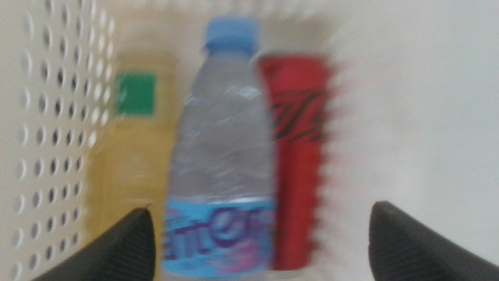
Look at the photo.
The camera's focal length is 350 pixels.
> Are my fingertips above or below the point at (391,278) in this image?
above
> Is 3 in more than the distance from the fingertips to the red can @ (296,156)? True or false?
false
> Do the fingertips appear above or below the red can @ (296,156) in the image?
below
